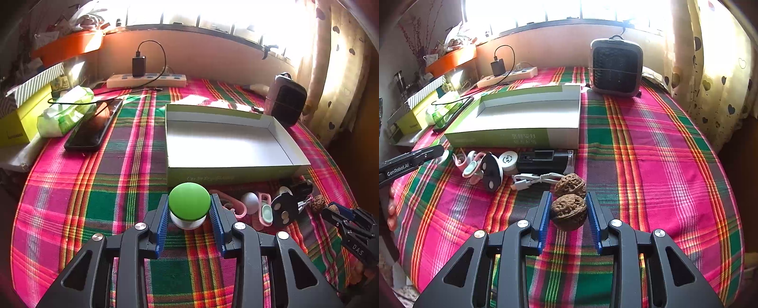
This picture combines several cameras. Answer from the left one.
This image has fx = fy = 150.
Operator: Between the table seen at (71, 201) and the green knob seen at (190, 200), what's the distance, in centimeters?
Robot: 14.9 centimeters
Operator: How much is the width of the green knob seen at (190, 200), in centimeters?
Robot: 3.2 centimeters
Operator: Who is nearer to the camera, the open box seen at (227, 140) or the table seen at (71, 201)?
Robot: The table
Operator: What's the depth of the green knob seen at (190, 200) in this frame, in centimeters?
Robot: 10.8 centimeters
